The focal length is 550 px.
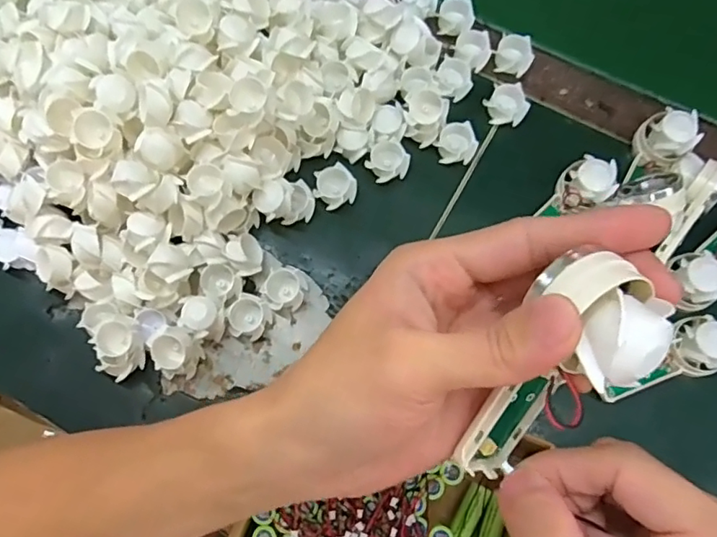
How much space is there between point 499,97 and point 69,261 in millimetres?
339

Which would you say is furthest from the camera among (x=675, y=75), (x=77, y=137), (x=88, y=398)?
(x=675, y=75)

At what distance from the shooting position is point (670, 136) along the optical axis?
0.400 m

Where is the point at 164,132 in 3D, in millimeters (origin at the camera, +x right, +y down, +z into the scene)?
(-127, -89, 366)

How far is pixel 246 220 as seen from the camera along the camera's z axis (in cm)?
40.5

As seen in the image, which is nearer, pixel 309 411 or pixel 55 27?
pixel 309 411

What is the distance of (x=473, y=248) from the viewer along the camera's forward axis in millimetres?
191

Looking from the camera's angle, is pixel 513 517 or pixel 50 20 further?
pixel 50 20

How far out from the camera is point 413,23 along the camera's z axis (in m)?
0.423

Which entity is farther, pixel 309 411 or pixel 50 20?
pixel 50 20

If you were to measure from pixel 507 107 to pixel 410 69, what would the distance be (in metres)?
0.080

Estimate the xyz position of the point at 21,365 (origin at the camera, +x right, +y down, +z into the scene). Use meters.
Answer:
(-0.246, 0.071, 0.394)

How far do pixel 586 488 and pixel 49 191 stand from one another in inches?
14.66

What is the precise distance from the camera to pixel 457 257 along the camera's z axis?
0.630 ft

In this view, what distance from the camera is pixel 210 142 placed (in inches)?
15.20

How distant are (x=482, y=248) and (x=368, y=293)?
4.3 centimetres

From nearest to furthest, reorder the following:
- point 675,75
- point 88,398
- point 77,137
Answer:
1. point 77,137
2. point 88,398
3. point 675,75

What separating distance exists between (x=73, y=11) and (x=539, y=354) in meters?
0.382

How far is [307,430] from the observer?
185 millimetres

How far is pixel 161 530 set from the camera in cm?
23.5

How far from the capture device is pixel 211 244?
0.387 metres

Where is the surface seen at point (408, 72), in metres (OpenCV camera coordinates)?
(0.038, -0.150, 0.435)

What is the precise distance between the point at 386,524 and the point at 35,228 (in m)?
0.303
